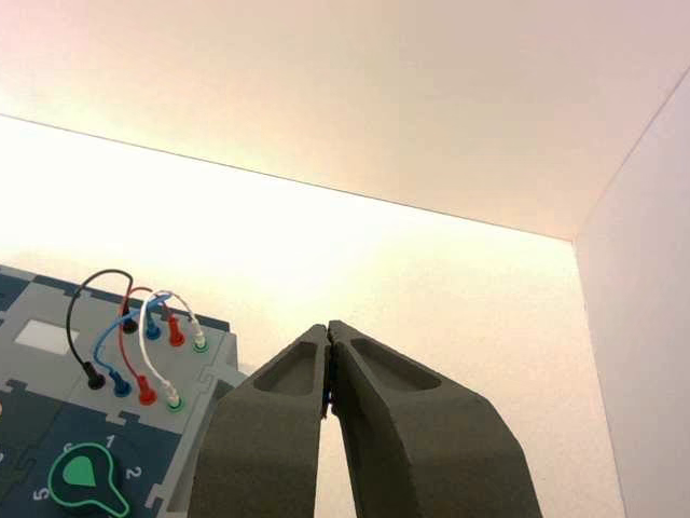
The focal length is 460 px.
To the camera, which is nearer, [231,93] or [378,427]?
[378,427]

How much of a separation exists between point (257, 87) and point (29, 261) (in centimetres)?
37.2

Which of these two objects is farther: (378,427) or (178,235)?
(178,235)

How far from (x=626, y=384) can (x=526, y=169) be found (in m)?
0.29

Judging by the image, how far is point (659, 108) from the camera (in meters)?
0.56

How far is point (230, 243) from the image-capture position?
1.988ft

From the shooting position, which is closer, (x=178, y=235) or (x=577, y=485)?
(x=577, y=485)

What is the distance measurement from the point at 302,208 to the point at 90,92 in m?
0.38

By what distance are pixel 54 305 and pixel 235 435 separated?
412mm

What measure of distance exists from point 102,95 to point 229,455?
75.3cm

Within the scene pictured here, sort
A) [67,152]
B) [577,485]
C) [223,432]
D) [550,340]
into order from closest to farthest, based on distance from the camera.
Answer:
[223,432] < [577,485] < [550,340] < [67,152]

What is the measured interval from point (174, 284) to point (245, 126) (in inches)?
10.40

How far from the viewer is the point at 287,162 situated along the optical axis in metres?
0.70

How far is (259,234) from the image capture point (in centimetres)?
62.5

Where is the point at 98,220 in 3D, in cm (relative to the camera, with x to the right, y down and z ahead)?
(-33.9, -5.3, 60.0)

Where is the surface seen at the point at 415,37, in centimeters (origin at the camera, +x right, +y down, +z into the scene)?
(8.2, -26.1, 54.5)

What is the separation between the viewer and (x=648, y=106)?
0.56 meters

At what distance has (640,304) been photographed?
20.17 inches

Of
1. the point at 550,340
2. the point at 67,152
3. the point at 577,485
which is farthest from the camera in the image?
the point at 67,152

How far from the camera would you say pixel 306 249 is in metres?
0.62

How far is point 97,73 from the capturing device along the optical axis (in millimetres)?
646

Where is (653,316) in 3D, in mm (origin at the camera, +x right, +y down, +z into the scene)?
(307, 58, 488)

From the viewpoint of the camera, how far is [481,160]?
0.64 meters
